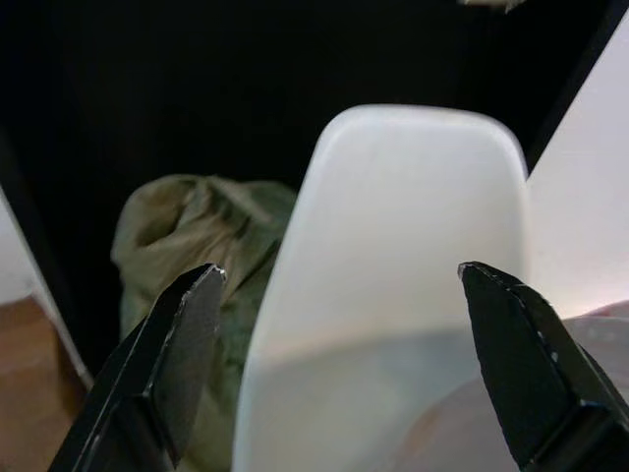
The additional distance from the camera to the surface at [202, 324], beyond the surface at [82, 421], is 3 centimeters.
In the real scene, the surface at [315, 344] and the surface at [425, 160] are separated by 26 centimeters, point to point.
Measured point to point, the surface at [143, 298] and the surface at [202, 324] are 52 centimeters apart.
The depth at the surface at [425, 160] is 48 centimeters.
From the viewpoint of this photo, the surface at [315, 344] is 51 centimeters away.
The nearer to the camera, of the surface at [606, 52] and the surface at [283, 335], is the surface at [283, 335].
